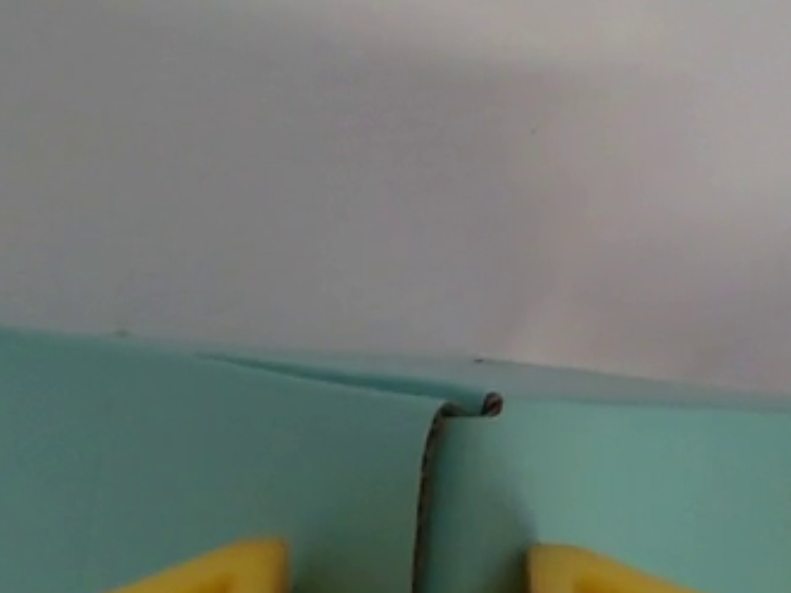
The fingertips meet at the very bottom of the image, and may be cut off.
My fingers vs the box seen at (122,458): how far apart, left to right? Use a full sentence.
The arm's lateral step to align the jaws with the box seen at (122,458) is 3.6 cm left.
What's the forward offset of the box seen at (122,458) from the fingertips along the tool axis? Use a full sentence.
In the pointing direction, the distance still to close between the jaws and the box seen at (122,458) is 2.1 cm.
